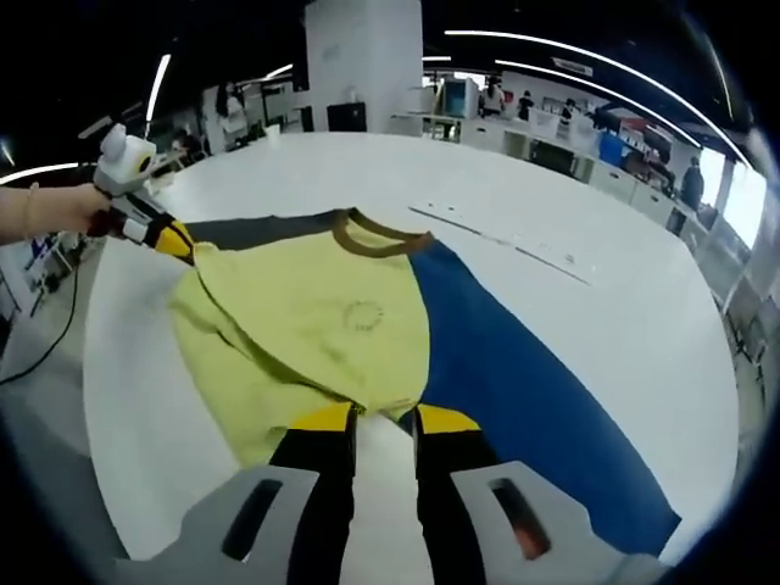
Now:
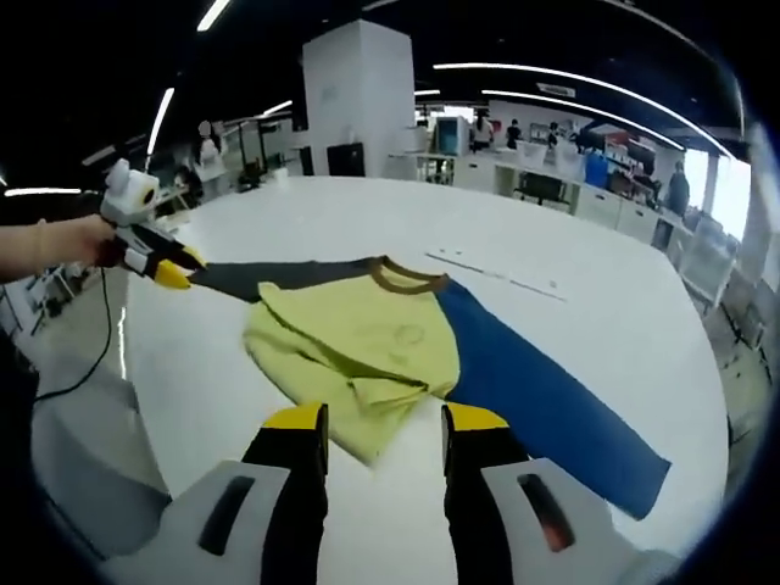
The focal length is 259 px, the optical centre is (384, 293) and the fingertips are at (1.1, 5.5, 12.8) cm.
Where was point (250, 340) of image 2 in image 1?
[173, 314]
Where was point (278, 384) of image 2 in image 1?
[192, 370]
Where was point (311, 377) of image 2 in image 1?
[222, 366]
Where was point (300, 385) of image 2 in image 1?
[212, 373]
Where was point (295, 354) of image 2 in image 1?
[214, 334]
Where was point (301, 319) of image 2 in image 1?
[225, 290]
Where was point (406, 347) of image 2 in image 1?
[354, 334]
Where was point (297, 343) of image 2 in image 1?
[216, 320]
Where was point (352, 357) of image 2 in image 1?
[262, 346]
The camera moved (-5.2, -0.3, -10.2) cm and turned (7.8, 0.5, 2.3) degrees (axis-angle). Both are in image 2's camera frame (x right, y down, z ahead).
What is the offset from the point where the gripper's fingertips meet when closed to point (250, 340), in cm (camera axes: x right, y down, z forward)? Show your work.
In image 1: (173, 314)
Lens distortion: too large to triangulate
Depth by eye ~ 30.8 cm
Right of the camera ~ -17.9 cm
Down from the camera ~ 6.3 cm
Offset = (right, down, depth) - fingertips = (-17.9, 6.3, 30.8) - (1.1, 5.5, 12.8) = (-19.0, 0.8, 18.0) cm
Between the fingers? no
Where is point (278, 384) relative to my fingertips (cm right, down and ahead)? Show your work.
In image 1: (192, 370)
Lens distortion: too large to triangulate
Depth by eye ~ 27.1 cm
Right of the camera ~ -12.4 cm
Down from the camera ~ 10.7 cm
Offset = (right, down, depth) - fingertips = (-12.4, 10.7, 27.1) - (1.1, 5.5, 12.8) = (-13.5, 5.2, 14.3) cm
Between the fingers? no
